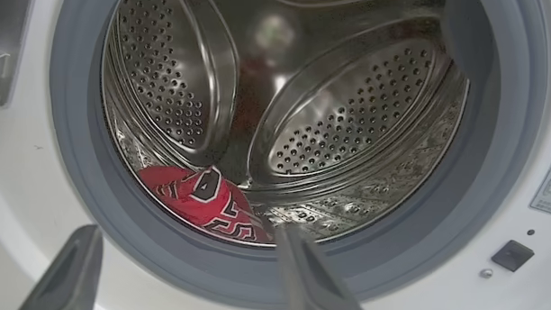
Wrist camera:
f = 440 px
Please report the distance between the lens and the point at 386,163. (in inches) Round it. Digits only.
29
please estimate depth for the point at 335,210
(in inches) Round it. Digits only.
28
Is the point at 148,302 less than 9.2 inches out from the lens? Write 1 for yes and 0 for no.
0
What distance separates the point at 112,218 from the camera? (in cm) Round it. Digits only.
36
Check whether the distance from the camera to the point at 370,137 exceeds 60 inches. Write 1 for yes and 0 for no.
0
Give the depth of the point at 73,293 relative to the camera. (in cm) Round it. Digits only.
8
